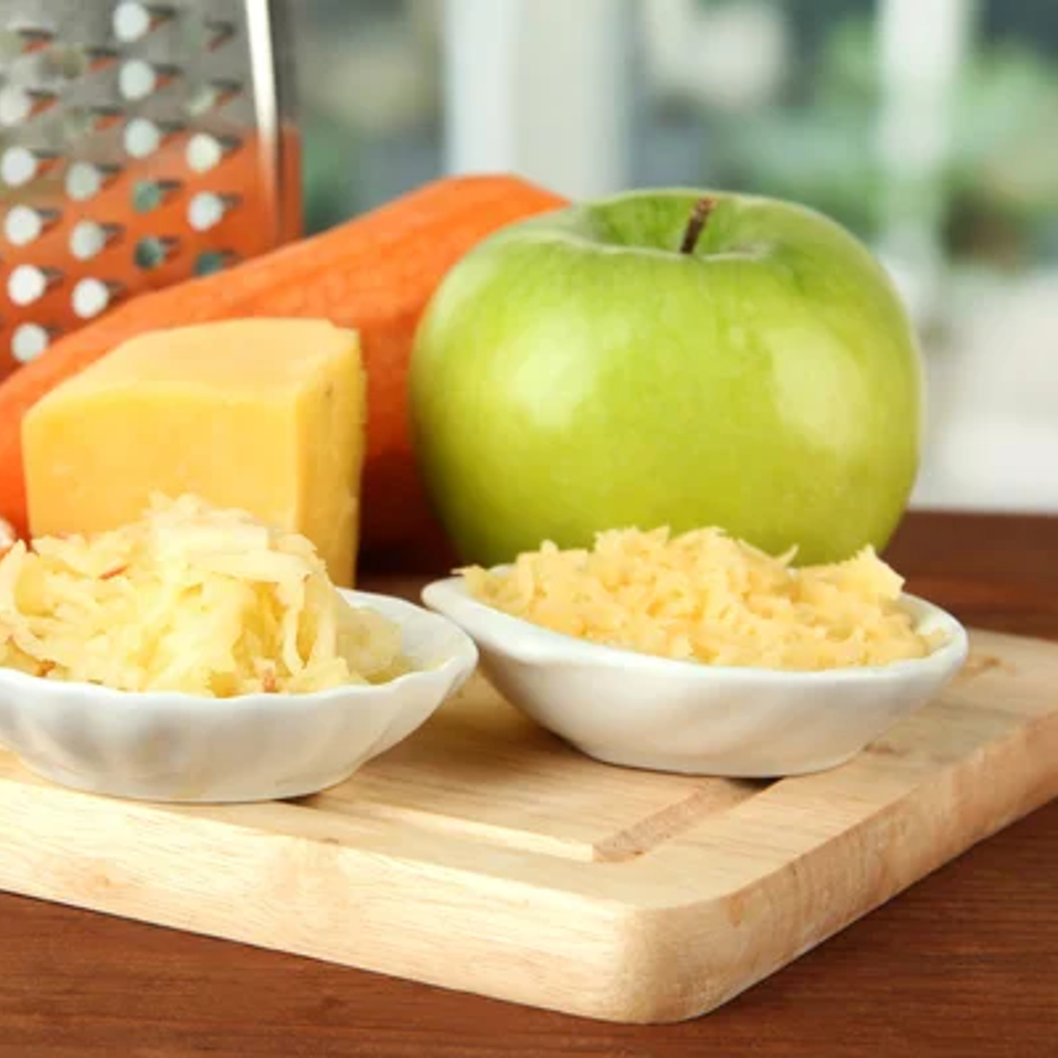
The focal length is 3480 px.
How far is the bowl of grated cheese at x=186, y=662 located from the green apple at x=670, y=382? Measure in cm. Best guess: 12.6 cm.
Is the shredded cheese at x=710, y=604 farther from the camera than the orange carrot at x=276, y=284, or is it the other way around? The orange carrot is further away.
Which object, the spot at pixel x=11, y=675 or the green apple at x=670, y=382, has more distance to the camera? That's the green apple at x=670, y=382.
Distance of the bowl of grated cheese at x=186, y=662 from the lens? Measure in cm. I'd say 46.3 cm.
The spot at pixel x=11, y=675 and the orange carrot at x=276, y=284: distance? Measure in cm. About 17.6 cm.
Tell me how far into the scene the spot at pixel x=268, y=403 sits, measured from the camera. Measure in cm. About 54.1 cm.
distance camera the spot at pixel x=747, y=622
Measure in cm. It's about 48.7 cm away.
